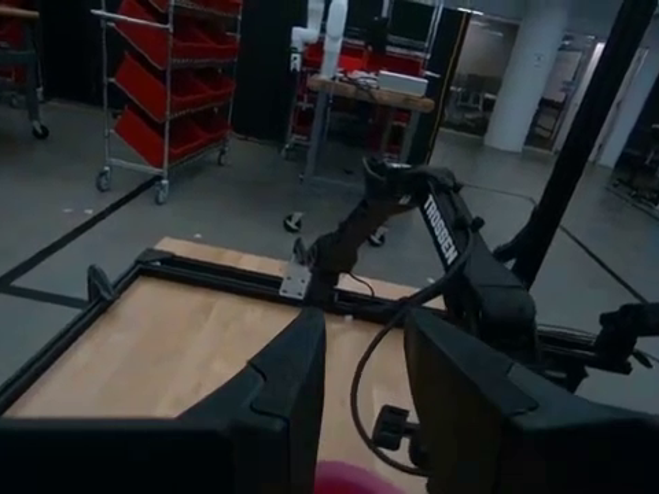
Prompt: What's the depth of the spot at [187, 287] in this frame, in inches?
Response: 34.4

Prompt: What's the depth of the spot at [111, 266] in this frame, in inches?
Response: 86.6

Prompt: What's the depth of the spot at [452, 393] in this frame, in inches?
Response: 3.0

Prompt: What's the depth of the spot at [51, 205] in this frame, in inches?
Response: 105.5

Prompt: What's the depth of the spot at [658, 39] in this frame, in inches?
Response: 214.4

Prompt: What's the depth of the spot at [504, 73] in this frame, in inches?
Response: 225.9

